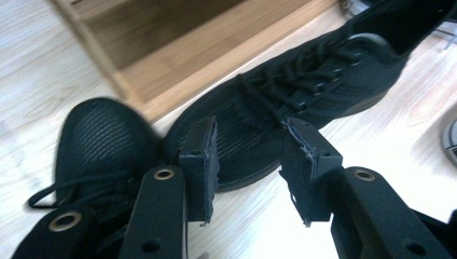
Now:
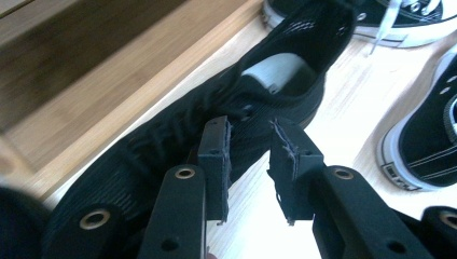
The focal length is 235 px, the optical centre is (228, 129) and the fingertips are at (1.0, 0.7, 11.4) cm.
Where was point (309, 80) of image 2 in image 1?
[404, 48]
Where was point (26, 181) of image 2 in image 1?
[138, 108]
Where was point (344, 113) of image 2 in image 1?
[412, 98]
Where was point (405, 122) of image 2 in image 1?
out of view
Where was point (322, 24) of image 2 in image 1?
[420, 2]
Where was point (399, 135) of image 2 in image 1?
out of view
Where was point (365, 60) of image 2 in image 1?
[439, 55]
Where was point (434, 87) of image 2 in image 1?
out of view
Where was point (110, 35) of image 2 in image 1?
[208, 4]
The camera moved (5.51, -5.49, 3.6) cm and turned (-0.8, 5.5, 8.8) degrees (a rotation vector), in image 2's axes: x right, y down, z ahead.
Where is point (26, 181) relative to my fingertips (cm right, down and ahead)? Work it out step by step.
In image 1: (138, 108)
Lens distortion: small
With the camera's turn undone = (138, 108) rotated by (0.8, -5.5, -8.8) degrees = (108, 120)
Disparity in x = 108 - 26 = 82 px
Pixels from centre = 108 - 228 = -120 px
Depth = (focal length * move right - pixels from centre * move ahead) / disparity = (235 * 5.51 - (-120) * 3.6) / 82 = (1294.85 - (-432)) / 82 = 1726.85 / 82 = 21.1 cm
Right of the camera ~ -18.4 cm
Down from the camera ~ 4.7 cm
From the fingertips = (right, down, depth) - fingertips = (-18.4, 4.7, 21.1) - (1.0, 0.7, 11.4) = (-19.4, 4.0, 9.7) cm
Would the fingertips close on that exact spot? no
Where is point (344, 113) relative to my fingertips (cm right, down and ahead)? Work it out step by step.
In image 1: (412, 98)
Lens distortion: small
With the camera's turn undone = (412, 98) rotated by (0.8, -5.5, -8.8) degrees = (372, 72)
Disparity in y = 72 - 113 = -41 px
Pixels from centre = 72 - 129 = -57 px
Depth = (focal length * move down - pixels from centre * move ahead) / disparity = (235 * (-5.49) - (-57) * 3.6) / (-41) = (-1290.15 - (-205.2)) / (-41) = -1084.95 / (-41) = 26.5 cm
Right of the camera = (x - centre x) * depth / focal length = (344 - 228) * 26.5 / 235 = 13.1 cm
Down from the camera = (y - centre y) * depth / focal length = (113 - 129) * 26.5 / 235 = -1.8 cm
From the fingertips = (right, down, depth) - fingertips = (13.1, -1.8, 26.5) - (1.0, 0.7, 11.4) = (12.1, -2.5, 15.1) cm
Would the fingertips close on that exact spot? no
